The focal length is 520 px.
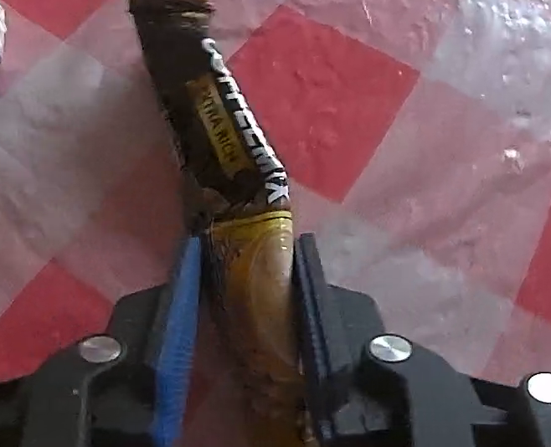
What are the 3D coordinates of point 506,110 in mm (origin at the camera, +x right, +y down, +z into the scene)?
(76, -34, 154)

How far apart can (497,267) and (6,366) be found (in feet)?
0.443

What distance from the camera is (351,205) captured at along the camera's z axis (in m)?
0.142

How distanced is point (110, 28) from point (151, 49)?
0.035m

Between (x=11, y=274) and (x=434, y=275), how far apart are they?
0.115m

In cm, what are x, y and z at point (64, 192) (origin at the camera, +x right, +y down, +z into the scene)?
(-6.1, -0.7, 14.1)

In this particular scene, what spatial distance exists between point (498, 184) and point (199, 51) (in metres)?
0.096

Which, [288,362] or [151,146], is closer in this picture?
[288,362]

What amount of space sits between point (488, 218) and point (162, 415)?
4.19 inches

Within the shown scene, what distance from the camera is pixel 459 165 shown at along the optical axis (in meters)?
0.147

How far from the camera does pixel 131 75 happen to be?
6.19 inches

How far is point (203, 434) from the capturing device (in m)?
0.118

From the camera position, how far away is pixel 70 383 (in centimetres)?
7.2

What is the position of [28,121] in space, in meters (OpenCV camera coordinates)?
(-0.079, -0.030, 0.150)

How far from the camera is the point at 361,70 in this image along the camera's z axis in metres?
0.159

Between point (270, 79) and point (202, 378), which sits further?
point (270, 79)

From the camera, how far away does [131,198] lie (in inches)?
5.55

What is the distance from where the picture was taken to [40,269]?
13.2 cm

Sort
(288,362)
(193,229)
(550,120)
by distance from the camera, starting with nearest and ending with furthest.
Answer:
(288,362) → (193,229) → (550,120)

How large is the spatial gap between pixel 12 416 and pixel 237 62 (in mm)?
126

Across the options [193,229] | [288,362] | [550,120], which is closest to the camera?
[288,362]

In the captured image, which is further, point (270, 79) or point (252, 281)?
point (270, 79)

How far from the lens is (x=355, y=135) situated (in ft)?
0.493
